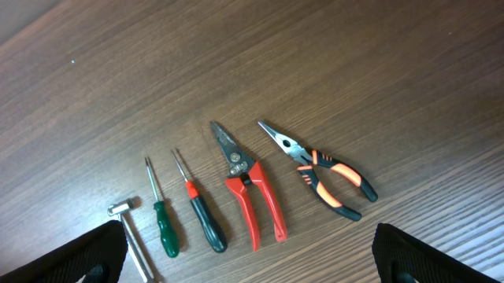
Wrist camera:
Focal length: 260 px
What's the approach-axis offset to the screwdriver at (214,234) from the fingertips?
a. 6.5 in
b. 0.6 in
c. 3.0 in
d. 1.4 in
a
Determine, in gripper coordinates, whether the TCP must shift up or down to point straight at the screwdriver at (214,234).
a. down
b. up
a
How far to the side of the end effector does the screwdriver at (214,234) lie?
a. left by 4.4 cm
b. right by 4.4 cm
a
